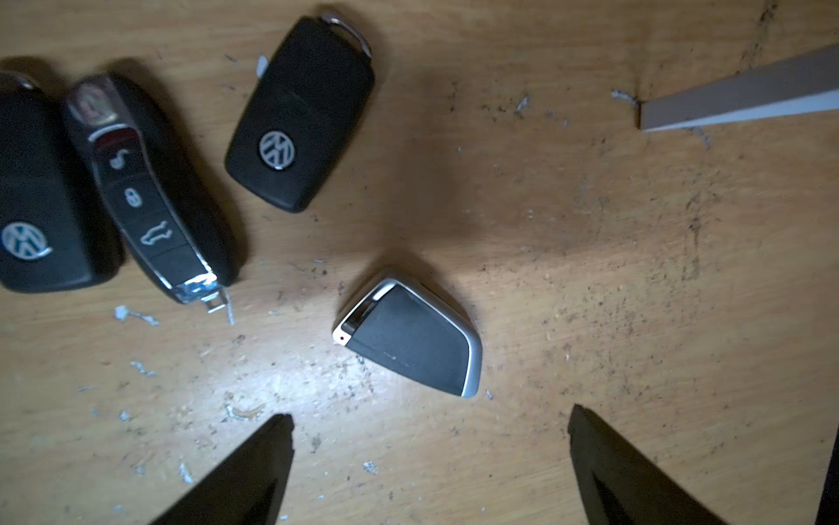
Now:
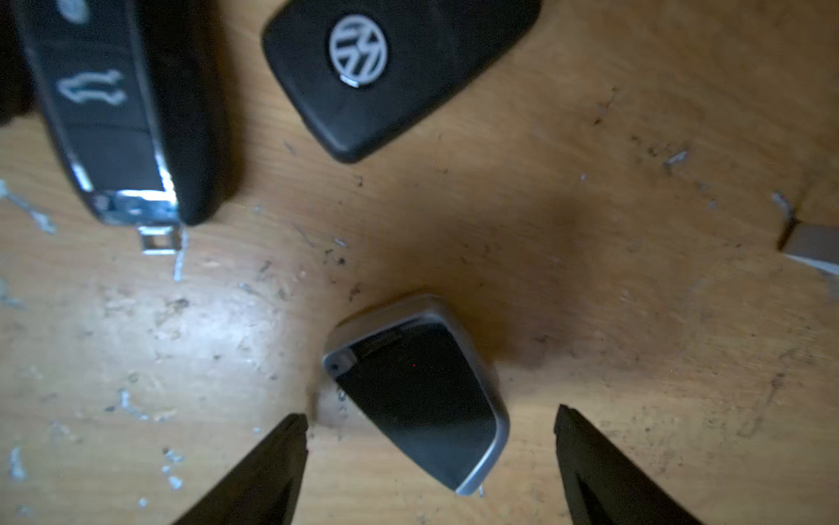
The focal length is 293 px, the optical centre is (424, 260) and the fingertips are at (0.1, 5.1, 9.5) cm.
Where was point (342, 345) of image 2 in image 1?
[340, 323]
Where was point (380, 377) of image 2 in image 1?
[374, 335]
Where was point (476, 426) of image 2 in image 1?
[454, 346]
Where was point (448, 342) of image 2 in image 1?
[408, 295]
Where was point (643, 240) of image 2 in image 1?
[524, 170]
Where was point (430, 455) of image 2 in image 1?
[433, 377]
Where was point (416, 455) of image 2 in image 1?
[425, 381]
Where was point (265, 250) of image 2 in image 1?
[276, 284]
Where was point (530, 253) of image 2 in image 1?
[446, 214]
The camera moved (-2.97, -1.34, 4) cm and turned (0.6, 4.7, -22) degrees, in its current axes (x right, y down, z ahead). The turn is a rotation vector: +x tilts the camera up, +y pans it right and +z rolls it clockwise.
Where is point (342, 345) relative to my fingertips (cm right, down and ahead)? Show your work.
Match in image 1: (340, 323)
Lens distortion: small
With the camera's turn undone = (340, 323) rotated by (-0.6, -4.7, 22) degrees = (295, 286)
Disparity in y = 286 − 345 = -59 px
Pixels from centre = 286 − 260 = 26 px
Depth = (focal length × move down − pixels from centre × move ahead) ÷ disparity = (293 × (-1.34) − 26 × 4) ÷ (-59) = (-392.62 − 104) ÷ (-59) = -496.62 ÷ (-59) = 8.4 cm
Right of the camera = (x − centre x) × depth ÷ focal length = (342 − 424) × 8.4 ÷ 293 = -2.4 cm
Down from the camera = (y − centre y) × depth ÷ focal length = (345 − 260) × 8.4 ÷ 293 = 2.4 cm
Offset = (right, down, depth) − fingertips = (-2.4, 2.4, 8.4) − (0.1, 5.1, 9.5) = (-2.5, -2.7, -1.1) cm
If I closed now, would that point be between the fingertips? no
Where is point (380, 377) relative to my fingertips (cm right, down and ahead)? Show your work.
Match in image 1: (374, 335)
Lens distortion: small
With the camera's turn undone = (374, 335) rotated by (-0.6, -4.7, 22) degrees = (323, 310)
Disparity in y = 310 − 377 = -67 px
Pixels from centre = 310 − 260 = 50 px
Depth = (focal length × move down − pixels from centre × move ahead) ÷ disparity = (293 × (-1.34) − 50 × 4) ÷ (-67) = (-392.62 − 200) ÷ (-67) = -592.62 ÷ (-67) = 8.8 cm
Right of the camera ≈ -1.3 cm
Down from the camera ≈ 3.3 cm
Offset = (right, down, depth) − fingertips = (-1.3, 3.3, 8.8) − (0.1, 5.1, 9.5) = (-1.4, -1.8, -0.7) cm
If I closed now, would that point be between the fingertips? no
